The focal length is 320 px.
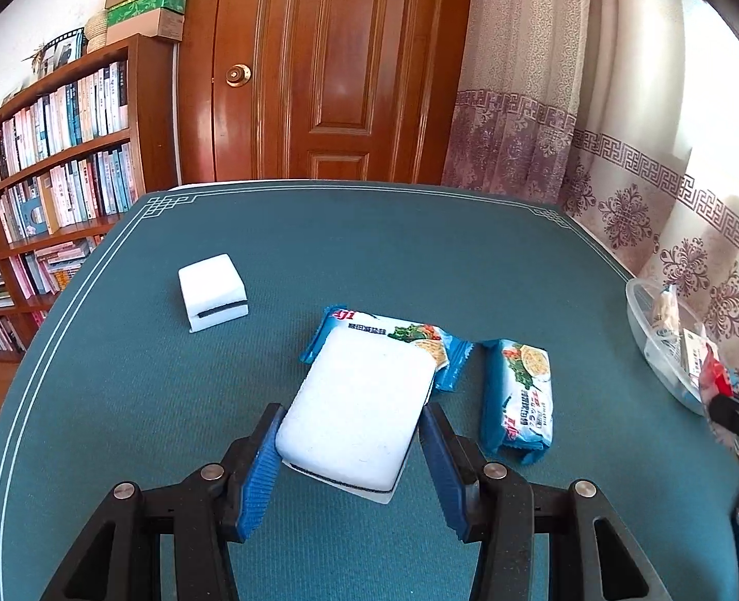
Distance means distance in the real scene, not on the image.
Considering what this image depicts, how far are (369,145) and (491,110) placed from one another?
42.3 centimetres

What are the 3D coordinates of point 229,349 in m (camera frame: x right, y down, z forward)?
(-0.096, 0.032, 0.201)

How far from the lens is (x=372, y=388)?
0.367 ft

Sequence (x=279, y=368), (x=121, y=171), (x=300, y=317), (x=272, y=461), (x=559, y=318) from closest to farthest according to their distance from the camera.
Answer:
(x=272, y=461) → (x=279, y=368) → (x=300, y=317) → (x=559, y=318) → (x=121, y=171)

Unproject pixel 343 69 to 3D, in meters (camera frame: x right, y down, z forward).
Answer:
(-0.065, -0.676, 0.746)

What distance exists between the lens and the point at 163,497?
0.197 ft

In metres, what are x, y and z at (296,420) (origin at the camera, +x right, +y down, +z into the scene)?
(-0.025, 0.041, 0.101)

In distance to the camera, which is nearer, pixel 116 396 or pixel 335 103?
pixel 116 396

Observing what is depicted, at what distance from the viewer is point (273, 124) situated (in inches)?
31.72

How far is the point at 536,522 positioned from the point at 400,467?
50mm

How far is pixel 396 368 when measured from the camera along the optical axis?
0.119m

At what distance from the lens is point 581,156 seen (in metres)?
0.534

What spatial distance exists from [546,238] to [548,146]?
9.98 inches

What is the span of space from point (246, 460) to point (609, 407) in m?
0.265

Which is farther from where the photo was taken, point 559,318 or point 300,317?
point 559,318

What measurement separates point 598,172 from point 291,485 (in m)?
0.691

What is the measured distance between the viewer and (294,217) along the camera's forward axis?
0.361 meters

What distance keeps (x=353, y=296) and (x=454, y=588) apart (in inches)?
8.61

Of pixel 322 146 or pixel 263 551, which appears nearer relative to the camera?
pixel 263 551

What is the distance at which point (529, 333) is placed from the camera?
0.254m

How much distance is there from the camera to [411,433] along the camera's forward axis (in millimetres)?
104

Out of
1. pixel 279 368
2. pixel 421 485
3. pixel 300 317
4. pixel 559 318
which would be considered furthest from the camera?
pixel 559 318

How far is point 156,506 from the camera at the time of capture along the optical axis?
0.056 m
